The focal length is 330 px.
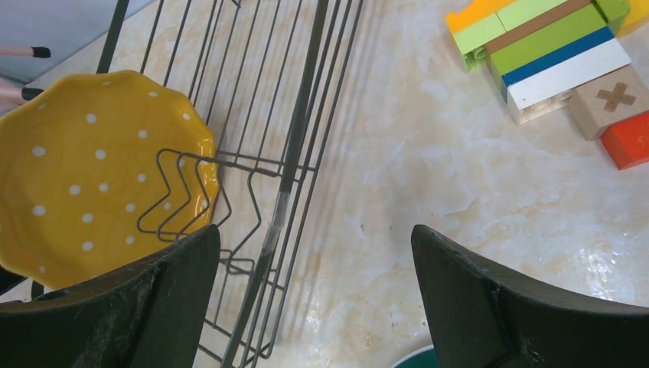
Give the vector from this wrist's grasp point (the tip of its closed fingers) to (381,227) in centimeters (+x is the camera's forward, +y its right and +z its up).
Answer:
(13.5, 5.3, -1.5)

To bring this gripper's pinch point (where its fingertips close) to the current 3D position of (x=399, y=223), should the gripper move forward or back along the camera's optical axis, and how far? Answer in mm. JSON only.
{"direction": "forward", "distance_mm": 129}

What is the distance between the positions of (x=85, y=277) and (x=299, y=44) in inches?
12.07

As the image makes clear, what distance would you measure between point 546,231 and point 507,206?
29 mm

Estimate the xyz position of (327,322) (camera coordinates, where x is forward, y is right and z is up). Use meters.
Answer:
(0.292, 0.003, -0.120)

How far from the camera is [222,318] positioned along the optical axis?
34.6cm

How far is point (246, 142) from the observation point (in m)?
0.376

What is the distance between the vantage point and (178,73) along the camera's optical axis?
45.9 cm

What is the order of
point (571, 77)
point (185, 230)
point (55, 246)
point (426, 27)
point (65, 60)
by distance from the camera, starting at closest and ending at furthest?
point (571, 77)
point (55, 246)
point (426, 27)
point (185, 230)
point (65, 60)

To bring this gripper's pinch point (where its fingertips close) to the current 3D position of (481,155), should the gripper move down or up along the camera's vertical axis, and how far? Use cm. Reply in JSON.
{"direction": "up", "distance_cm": 4.5}

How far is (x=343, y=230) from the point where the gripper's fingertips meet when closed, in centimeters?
15.4

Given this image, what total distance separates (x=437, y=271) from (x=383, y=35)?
0.876 ft

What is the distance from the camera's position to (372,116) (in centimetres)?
30.7

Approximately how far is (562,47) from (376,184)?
0.163 meters

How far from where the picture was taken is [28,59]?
0.639 metres

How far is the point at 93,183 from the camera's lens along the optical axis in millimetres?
272

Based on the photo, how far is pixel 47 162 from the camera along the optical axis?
245 mm

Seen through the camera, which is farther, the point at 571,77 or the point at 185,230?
the point at 185,230

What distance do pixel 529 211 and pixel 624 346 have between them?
212 mm

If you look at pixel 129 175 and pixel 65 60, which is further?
pixel 65 60

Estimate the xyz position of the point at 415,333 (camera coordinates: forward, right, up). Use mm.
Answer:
(257, 71, -114)

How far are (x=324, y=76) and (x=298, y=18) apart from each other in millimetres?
87

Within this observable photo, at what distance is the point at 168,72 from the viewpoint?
1.543ft

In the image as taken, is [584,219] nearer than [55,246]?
Yes

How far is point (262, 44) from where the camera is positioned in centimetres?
39.0

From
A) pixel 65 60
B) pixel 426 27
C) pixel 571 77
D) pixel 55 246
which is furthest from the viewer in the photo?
pixel 65 60

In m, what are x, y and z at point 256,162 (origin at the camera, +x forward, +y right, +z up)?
(0.360, -0.074, 0.026)
